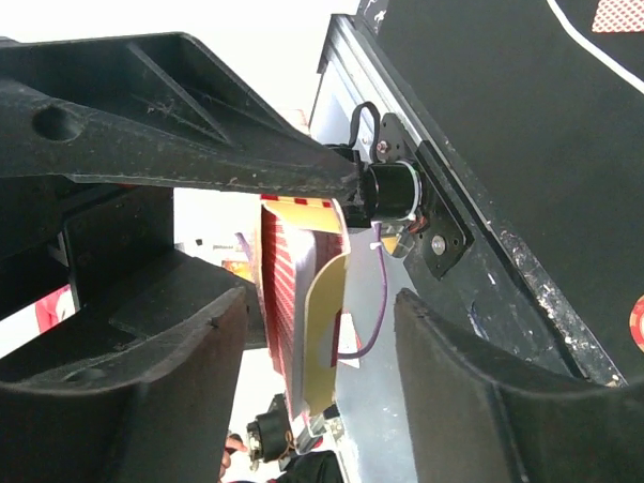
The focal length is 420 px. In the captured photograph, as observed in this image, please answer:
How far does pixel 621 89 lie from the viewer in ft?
0.833

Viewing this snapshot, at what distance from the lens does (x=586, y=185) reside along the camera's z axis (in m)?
0.281

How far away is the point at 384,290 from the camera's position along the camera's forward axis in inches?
21.42

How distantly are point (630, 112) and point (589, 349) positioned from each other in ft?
0.525

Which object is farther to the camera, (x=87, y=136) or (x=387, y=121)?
(x=387, y=121)

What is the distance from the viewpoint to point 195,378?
0.090m

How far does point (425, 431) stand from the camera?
103mm

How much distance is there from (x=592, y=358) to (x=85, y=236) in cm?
32.2

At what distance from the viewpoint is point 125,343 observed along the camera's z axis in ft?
0.481

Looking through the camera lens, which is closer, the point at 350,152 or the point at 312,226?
the point at 312,226

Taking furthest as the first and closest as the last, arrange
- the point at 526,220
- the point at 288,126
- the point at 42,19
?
1. the point at 42,19
2. the point at 526,220
3. the point at 288,126

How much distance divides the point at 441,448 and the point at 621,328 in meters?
0.244

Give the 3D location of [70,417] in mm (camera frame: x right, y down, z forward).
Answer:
(-29, 20, 48)

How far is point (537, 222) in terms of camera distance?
0.321 meters

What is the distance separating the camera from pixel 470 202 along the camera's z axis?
39.1cm

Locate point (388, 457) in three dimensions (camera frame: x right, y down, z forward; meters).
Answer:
(0.094, 0.304, 0.587)

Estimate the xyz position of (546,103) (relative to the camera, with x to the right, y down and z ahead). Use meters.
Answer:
(0.164, -0.101, 0.303)

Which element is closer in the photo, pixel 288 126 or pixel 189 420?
pixel 189 420

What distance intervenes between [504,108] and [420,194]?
0.419ft

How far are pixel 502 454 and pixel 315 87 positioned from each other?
2.311 feet

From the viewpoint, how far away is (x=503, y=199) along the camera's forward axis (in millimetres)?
351

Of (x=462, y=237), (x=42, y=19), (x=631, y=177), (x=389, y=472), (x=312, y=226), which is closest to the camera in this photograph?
(x=312, y=226)

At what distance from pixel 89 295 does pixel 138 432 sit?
0.117 m
